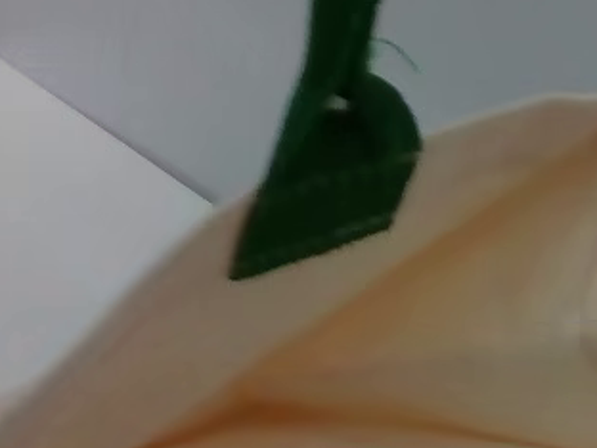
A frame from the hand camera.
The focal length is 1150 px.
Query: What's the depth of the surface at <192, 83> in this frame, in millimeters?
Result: roughly 657 mm
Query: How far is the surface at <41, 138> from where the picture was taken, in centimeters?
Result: roughly 70.3 cm
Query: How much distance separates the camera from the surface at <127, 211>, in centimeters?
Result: roughly 64.3 cm
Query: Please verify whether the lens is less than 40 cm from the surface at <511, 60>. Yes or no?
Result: no
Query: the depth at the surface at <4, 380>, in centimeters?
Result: roughly 50.4 cm
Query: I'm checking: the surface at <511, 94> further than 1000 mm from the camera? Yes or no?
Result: no
